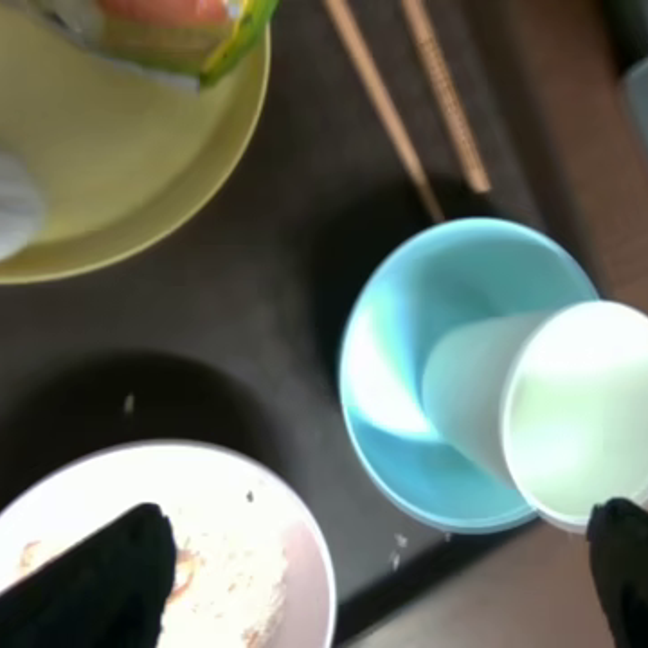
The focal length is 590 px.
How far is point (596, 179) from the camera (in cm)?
30.0
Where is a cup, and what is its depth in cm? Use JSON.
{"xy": [598, 377], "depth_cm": 21.9}
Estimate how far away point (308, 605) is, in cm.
21.3
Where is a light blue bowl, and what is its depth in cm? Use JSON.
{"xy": [477, 269], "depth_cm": 25.5}
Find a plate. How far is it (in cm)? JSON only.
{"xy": [130, 144], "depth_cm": 21.9}
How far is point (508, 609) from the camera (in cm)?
28.3
